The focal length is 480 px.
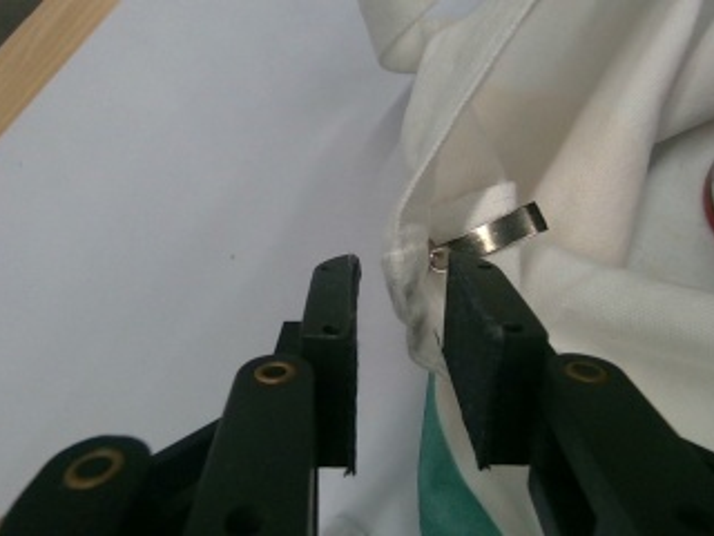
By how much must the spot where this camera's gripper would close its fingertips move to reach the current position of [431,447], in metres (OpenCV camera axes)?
(0.017, 0.057, 0.057)

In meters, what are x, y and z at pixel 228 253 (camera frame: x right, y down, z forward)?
(-0.059, -0.007, 0.221)

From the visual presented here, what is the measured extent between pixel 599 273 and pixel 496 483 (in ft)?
0.244

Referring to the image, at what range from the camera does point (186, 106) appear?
0.254 m

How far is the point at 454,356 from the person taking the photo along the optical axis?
9.6cm

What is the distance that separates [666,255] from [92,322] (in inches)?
9.67

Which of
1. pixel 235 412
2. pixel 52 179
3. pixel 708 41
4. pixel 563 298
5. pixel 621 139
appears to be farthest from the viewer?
pixel 52 179

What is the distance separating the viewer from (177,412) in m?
0.203

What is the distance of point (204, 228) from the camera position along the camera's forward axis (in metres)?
0.228

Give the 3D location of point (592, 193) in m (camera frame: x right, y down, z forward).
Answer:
(0.073, -0.023, 0.151)

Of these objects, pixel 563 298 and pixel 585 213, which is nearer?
pixel 563 298

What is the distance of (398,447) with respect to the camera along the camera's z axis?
0.590 ft

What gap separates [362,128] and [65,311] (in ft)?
0.549

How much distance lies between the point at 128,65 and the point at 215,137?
0.082 metres

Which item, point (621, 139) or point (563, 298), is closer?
point (563, 298)

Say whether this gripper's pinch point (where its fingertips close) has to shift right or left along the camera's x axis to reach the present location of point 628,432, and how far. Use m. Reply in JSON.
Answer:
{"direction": "right", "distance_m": 0.024}

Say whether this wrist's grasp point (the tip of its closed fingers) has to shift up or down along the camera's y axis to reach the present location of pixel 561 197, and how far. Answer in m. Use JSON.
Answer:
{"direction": "up", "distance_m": 0.029}

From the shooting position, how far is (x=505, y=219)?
106 millimetres

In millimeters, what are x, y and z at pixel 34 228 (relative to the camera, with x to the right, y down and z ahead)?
(-170, -21, 250)

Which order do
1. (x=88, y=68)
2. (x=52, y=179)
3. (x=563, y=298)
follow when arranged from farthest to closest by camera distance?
(x=88, y=68) > (x=52, y=179) > (x=563, y=298)

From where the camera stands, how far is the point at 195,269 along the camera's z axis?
0.222 m

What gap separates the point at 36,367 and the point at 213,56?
0.593 feet

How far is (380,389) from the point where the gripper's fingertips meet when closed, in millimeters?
85

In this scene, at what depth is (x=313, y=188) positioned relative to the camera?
222 millimetres

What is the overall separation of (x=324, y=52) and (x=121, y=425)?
20.1cm

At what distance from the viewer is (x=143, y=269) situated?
22.8 centimetres

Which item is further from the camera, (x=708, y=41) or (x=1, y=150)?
(x=1, y=150)
